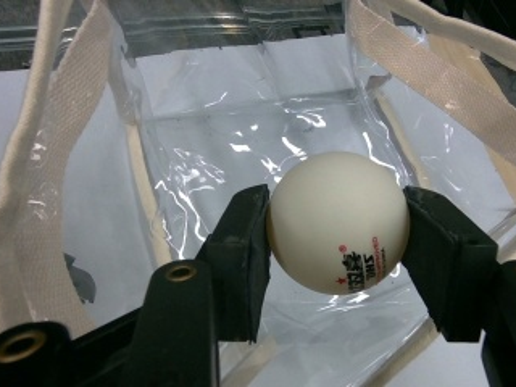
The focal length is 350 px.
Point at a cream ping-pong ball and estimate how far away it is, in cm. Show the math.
Location: (337, 213)
Endpoints: (270, 236), (407, 209)
Size in the image = √((407 - 270)² + (236 - 209)²) = 140 px
True size ≈ 3.5 cm
Depth = focal length × true size / size in the image = 350 × 3.5 / 140 = 8.8 cm
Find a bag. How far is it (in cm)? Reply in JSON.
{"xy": [187, 100], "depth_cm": 31.9}
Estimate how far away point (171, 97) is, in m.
0.32
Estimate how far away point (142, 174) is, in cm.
28.3
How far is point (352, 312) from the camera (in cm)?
28.3
